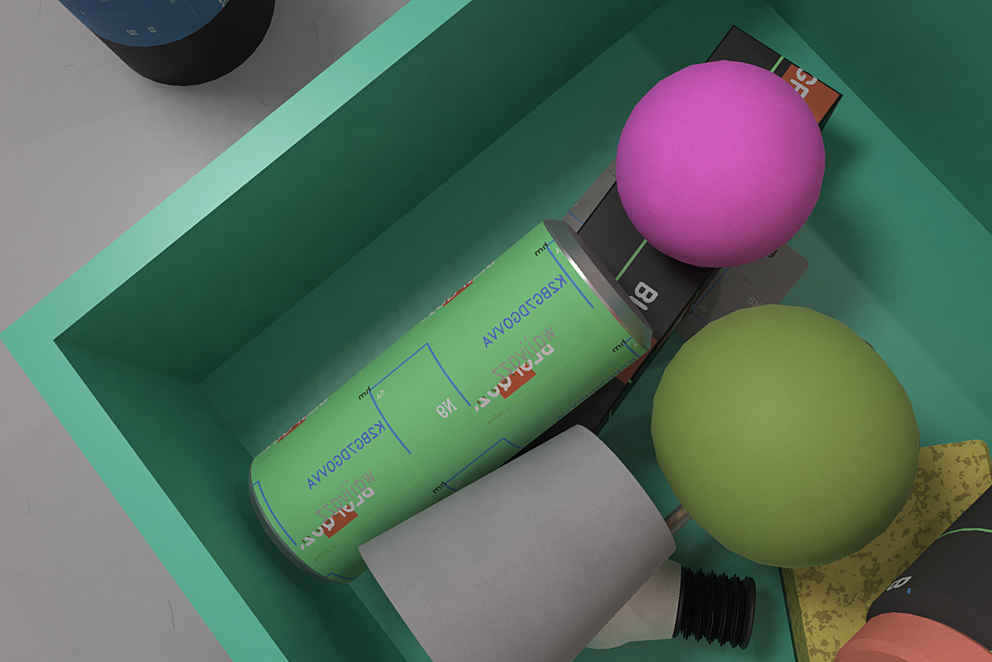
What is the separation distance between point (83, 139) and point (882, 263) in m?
0.332

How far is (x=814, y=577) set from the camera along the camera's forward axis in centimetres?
36.7

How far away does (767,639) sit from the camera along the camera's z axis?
0.398m

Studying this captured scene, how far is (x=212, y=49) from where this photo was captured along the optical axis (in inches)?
17.16

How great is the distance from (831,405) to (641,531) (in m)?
0.066

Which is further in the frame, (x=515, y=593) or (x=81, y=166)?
(x=81, y=166)

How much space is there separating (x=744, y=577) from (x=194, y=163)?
27.7 centimetres

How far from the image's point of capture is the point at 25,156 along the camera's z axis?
0.461 meters

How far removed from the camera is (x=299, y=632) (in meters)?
0.324

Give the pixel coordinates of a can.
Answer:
(447, 401)

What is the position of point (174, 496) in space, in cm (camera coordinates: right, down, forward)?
(-9.3, 4.8, 31.4)

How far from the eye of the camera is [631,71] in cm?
43.8

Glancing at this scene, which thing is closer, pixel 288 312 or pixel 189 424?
pixel 189 424

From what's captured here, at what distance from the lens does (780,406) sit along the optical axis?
0.295 metres

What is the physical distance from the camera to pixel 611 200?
1.277 feet

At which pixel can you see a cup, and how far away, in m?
(524, 556), 0.306 m

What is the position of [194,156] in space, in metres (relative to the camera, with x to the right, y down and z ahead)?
(-0.127, -0.073, 0.453)

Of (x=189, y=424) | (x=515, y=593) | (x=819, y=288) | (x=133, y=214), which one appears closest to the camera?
(x=515, y=593)
